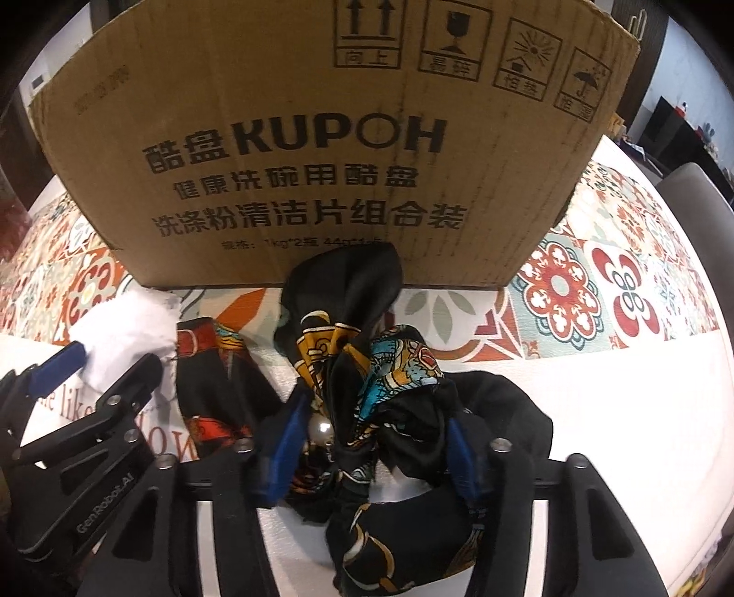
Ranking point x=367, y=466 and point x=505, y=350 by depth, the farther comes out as point x=505, y=350.
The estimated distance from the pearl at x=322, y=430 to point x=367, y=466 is 2.3 centimetres.
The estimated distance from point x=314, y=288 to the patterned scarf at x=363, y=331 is 2.7 centimetres.
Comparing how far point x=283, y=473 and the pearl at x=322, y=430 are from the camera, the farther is the pearl at x=322, y=430.
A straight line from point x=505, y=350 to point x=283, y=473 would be 12.5 centimetres long.
